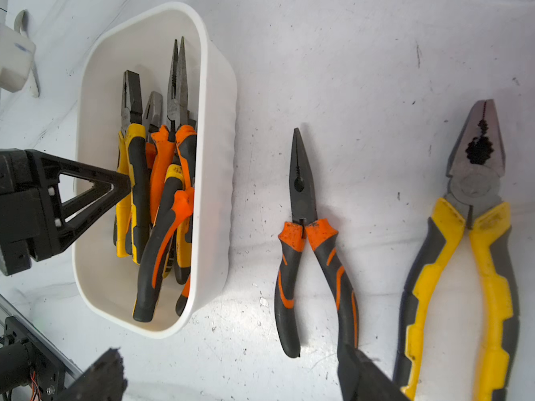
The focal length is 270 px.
If the white storage box at (136, 47) were picked up and set down at the pliers at (471, 207), it would have traveled across the image to the right.
Looking at the image, the pliers at (471, 207) is positioned relative to the white storage box at (136, 47) in this vertical direction: down.
Distance to the camera of the pliers at (471, 207), compared with the white storage box at (136, 47): closer.
